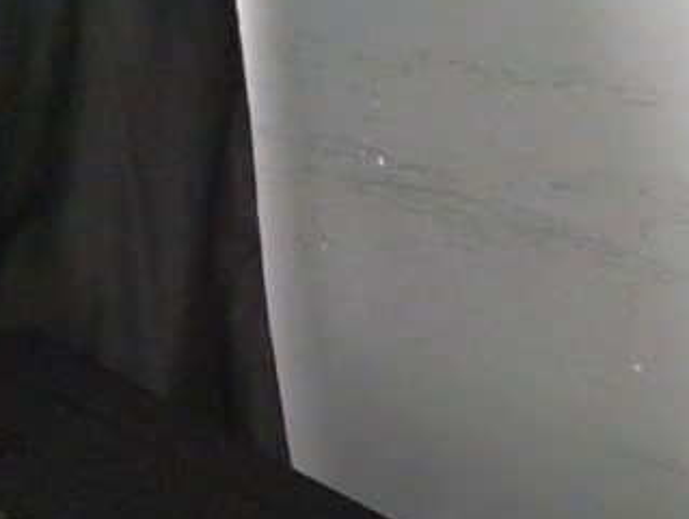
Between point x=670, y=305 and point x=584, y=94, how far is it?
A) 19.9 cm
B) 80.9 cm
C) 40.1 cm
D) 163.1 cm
A

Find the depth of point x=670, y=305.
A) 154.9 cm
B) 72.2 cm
B

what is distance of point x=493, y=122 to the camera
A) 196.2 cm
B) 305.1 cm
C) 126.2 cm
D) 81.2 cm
D

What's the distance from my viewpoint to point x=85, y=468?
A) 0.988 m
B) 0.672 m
B

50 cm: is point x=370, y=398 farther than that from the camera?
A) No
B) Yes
B

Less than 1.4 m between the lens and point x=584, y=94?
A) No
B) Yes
B

